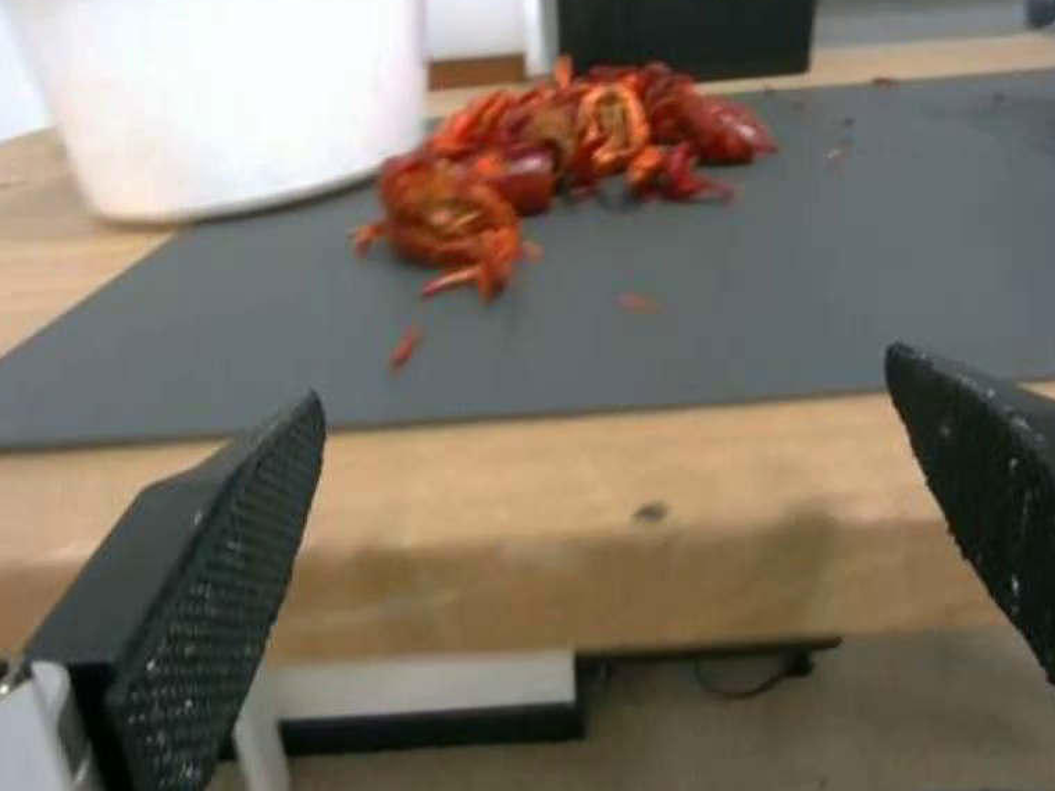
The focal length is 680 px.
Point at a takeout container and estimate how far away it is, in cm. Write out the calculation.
Pixel: (227, 72)
Edges: (50, 107), (422, 27)
Span in pixels = sqrt((422 - 50)^2 + (107 - 27)^2) = 381 px
Actual span ≈ 18.2 cm
Depth = focal length * actual span / span in pixels = 680 * 18.2 / 381 = 32.5 cm
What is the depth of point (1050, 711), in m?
1.017
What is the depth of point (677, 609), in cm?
13.3
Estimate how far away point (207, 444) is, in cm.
16.8
